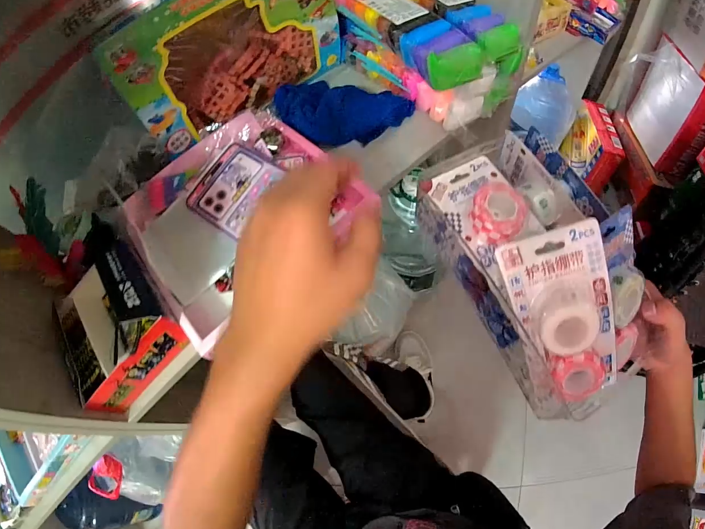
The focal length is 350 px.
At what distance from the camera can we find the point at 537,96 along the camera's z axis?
934 mm

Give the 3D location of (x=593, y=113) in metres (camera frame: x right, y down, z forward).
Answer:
(0.830, -0.542, 0.910)

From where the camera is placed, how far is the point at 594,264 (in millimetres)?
216

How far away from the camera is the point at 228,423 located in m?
0.204

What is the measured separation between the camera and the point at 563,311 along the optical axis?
223 mm

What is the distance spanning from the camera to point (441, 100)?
39.8 centimetres

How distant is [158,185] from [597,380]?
52.1 cm

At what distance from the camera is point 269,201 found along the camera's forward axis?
204 mm

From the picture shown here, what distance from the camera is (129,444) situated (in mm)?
624

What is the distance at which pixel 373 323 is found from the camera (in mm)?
716

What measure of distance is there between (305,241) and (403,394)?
0.774 meters

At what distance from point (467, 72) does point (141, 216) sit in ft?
1.368

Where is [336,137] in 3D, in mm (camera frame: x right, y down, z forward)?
(-19, -158, 413)

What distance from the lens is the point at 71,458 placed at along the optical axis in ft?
0.918

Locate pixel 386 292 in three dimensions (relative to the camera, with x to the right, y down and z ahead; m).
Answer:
(0.069, 0.057, 0.710)
